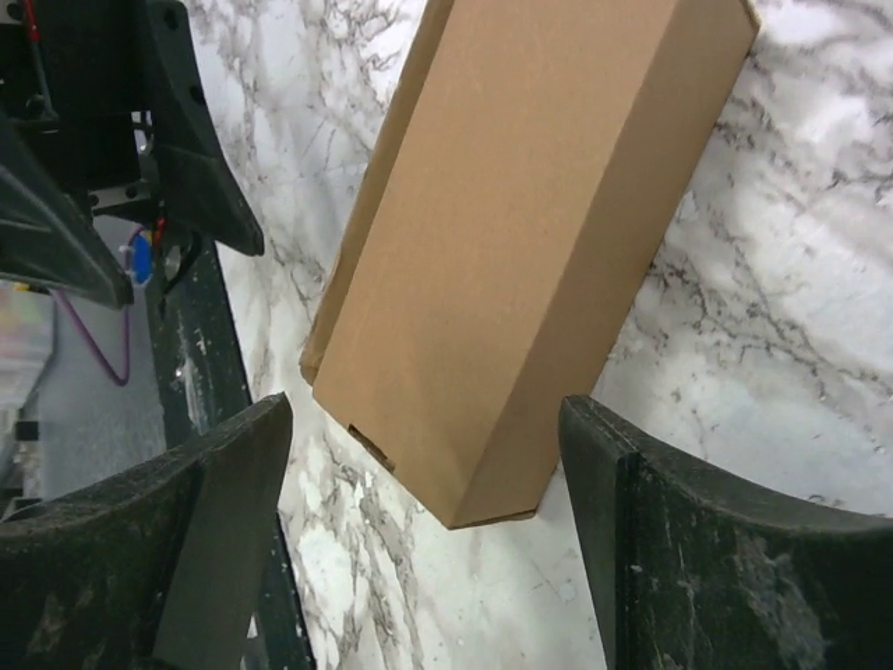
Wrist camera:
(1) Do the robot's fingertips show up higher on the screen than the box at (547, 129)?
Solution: no
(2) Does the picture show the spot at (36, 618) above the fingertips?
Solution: no
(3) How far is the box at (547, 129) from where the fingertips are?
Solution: 89 mm
